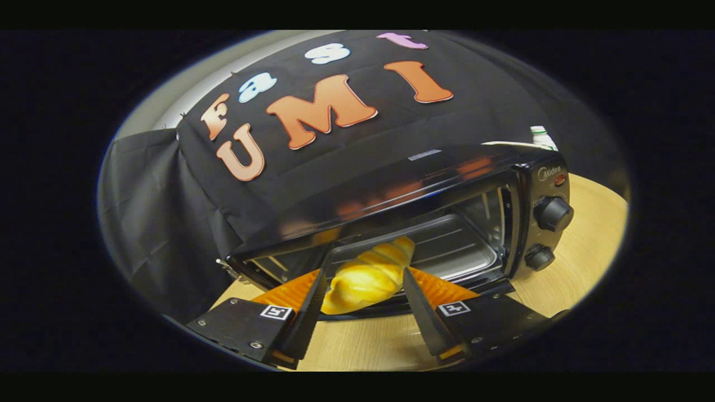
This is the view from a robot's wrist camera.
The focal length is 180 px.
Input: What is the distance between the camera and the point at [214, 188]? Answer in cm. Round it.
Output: 79cm
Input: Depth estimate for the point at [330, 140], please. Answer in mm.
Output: 648mm
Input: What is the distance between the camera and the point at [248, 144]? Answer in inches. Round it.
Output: 27in
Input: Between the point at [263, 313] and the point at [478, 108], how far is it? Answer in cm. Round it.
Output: 83cm
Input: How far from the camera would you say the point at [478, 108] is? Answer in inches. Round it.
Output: 20in
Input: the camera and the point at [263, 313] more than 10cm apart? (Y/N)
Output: N
